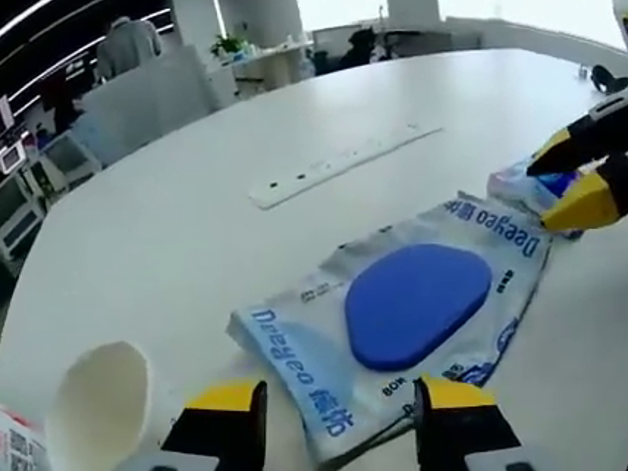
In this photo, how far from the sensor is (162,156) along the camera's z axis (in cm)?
59.8

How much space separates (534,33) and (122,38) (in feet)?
9.781

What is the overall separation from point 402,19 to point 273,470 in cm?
324.3

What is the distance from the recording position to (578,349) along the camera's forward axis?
132 mm

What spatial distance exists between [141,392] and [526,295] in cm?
21.9

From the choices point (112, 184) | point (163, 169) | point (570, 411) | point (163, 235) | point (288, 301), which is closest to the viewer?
point (570, 411)

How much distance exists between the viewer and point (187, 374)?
0.186 m

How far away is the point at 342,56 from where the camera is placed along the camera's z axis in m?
2.311

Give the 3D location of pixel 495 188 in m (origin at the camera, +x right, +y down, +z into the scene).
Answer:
(0.175, -0.048, 0.264)

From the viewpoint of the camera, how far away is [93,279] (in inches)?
11.94

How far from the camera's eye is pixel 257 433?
0.079 m

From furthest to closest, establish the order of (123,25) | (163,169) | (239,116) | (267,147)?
(123,25) > (239,116) > (163,169) > (267,147)

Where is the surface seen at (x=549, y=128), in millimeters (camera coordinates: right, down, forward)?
(376, -181, 375)

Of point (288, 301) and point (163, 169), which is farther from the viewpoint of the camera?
point (163, 169)

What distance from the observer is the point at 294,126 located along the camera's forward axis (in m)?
0.526

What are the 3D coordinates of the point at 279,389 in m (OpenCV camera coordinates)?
(-0.021, 0.091, 0.168)

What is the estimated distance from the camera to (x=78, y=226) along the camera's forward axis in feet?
1.454

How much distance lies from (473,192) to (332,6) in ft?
12.867

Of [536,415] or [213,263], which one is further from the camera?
[213,263]

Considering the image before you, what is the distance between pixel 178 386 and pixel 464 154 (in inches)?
14.82

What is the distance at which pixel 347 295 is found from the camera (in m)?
0.196

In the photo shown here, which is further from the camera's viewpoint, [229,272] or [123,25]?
[123,25]

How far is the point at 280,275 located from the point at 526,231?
194mm
